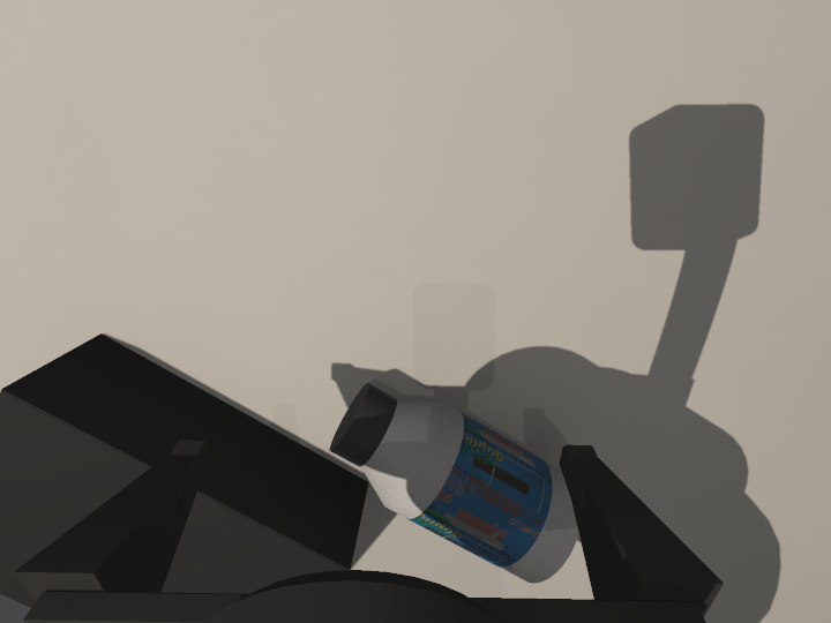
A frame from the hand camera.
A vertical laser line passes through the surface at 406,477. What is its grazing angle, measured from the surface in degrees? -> 60 deg
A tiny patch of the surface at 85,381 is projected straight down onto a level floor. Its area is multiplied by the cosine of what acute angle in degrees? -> 90 deg
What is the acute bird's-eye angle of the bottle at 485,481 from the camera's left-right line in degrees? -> 32 deg
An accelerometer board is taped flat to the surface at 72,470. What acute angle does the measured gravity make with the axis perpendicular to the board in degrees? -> 0 deg
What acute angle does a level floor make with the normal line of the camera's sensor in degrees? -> 70 deg
